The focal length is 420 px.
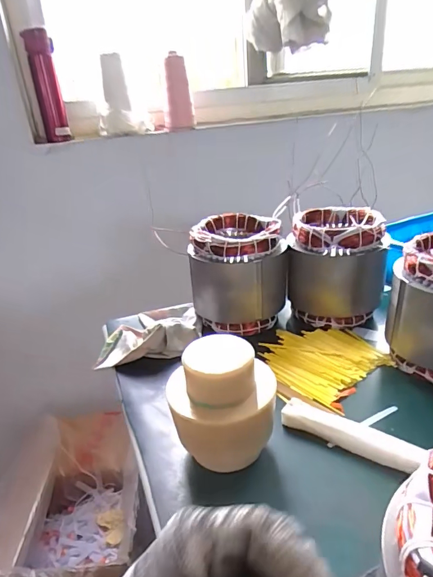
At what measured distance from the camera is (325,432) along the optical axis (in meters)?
0.455

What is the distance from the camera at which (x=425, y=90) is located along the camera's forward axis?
51.67 inches

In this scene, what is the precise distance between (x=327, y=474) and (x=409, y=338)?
10.00 inches

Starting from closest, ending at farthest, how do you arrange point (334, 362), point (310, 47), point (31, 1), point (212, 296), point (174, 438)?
point (174, 438) → point (334, 362) → point (212, 296) → point (31, 1) → point (310, 47)

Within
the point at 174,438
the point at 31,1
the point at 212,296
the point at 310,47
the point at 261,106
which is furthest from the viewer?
the point at 261,106

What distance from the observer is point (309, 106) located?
4.017 ft

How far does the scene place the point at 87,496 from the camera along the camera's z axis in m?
1.011

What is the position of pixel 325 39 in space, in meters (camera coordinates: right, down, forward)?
(0.244, -0.556, 0.994)

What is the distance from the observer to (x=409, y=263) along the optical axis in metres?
0.523

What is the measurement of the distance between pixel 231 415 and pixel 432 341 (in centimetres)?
35.1

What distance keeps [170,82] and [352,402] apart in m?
0.811

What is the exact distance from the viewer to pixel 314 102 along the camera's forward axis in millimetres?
1226

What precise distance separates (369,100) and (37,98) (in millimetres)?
903

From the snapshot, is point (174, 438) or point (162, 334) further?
point (162, 334)

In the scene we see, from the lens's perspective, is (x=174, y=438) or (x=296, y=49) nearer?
(x=174, y=438)

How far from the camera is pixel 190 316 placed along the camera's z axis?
0.700 m

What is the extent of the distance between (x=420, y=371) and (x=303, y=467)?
0.203 m

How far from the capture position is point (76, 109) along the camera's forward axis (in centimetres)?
101.1

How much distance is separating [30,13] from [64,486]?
41.57 inches

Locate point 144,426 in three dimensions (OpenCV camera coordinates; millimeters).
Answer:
(-91, 173, 513)

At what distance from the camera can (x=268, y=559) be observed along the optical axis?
0.578ft

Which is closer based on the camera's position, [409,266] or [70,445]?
[409,266]

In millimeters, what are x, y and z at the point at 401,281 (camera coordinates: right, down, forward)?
(232, -7, 530)
